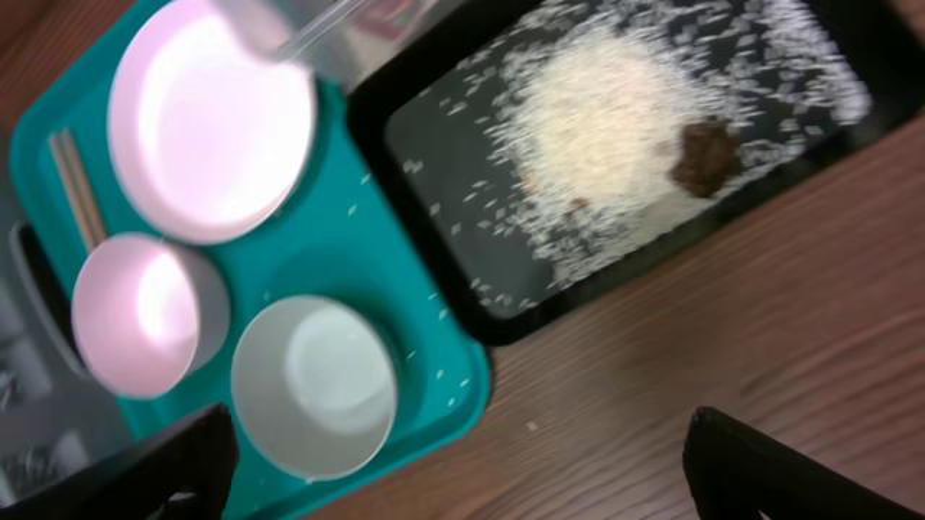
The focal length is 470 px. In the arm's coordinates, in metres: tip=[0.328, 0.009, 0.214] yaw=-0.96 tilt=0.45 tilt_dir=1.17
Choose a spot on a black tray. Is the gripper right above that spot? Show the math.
Black tray: at (869, 31)
Going straight down, the gripper lands at: (543, 293)
Gap right in the picture ~ 0.170 m
Gap up in the picture ~ 0.147 m
Picture right, in the arm's axes = (cos(yaw), sin(yaw)) = (cos(-0.96), sin(-0.96)) = (0.574, -0.819)
Picture up, in the arm's axes = (-sin(yaw), cos(yaw)) = (0.819, 0.574)
Move = gap right * picture right + gap up * picture up = 0.170 * (0.574, -0.819) + 0.147 * (0.819, 0.574) = (0.218, -0.055) m
New position = tip + move = (0.328, 0.009) + (0.218, -0.055) = (0.546, -0.046) m
Length of the move = sqrt(0.218**2 + (-0.055)**2) = 0.225 m
Lined up (within 0.02 m)? 0.225 >= 0.02, so no
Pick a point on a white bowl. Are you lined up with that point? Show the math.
White bowl: at (213, 113)
Going straight down, the gripper lands at: (543, 293)
Gap right in the picture ~ -0.255 m
Gap up in the picture ~ 0.132 m
Picture right, in the arm's axes = (cos(yaw), sin(yaw)) = (cos(-0.96), sin(-0.96)) = (0.574, -0.819)
Picture up, in the arm's axes = (-sin(yaw), cos(yaw)) = (0.819, 0.574)
Move = gap right * picture right + gap up * picture up = -0.255 * (0.574, -0.819) + 0.132 * (0.819, 0.574) = (-0.038, 0.285) m
New position = tip + move = (0.328, 0.009) + (-0.038, 0.285) = (0.290, 0.294) m
Length of the move = sqrt((-0.038)**2 + 0.285**2) = 0.288 m
Lined up (within 0.02 m)? 0.288 >= 0.02, so no
